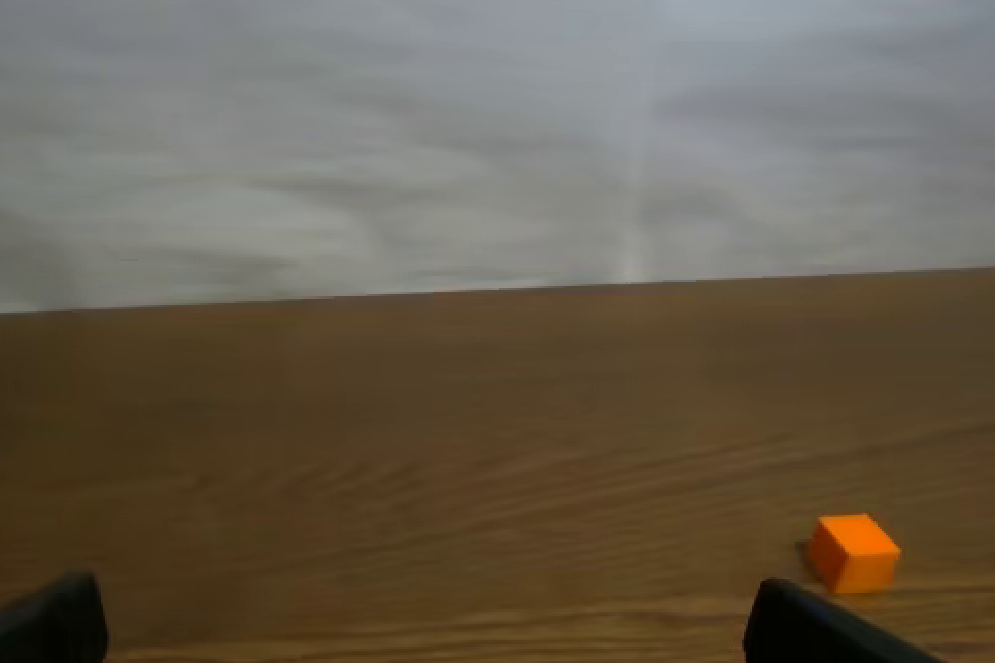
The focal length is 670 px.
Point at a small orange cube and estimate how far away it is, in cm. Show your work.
Location: (851, 546)
Edge pixels: (854, 515), (854, 591)
Size in pixels = 591 − 515 = 76 px
Real size ≈ 3.6 cm
Distance = focal length × real size ÷ size in pixels = 670 × 3.6 ÷ 76 = 31.7 cm
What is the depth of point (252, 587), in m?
0.328
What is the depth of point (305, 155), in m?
0.581
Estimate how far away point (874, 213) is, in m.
0.654
